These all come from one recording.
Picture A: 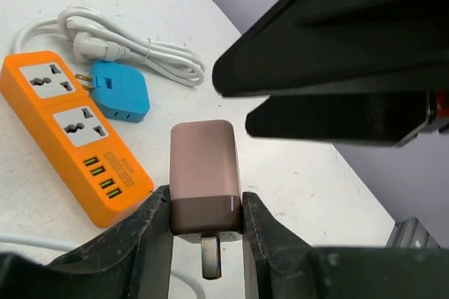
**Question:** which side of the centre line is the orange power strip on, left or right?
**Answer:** Left.

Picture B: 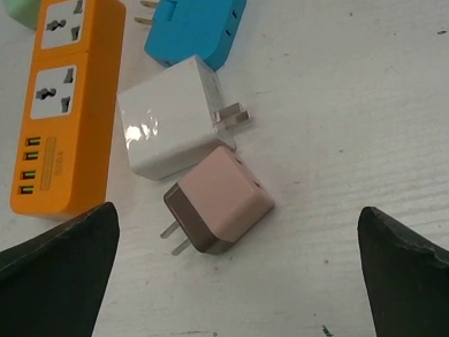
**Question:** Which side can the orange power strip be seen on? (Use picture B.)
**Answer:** Left.

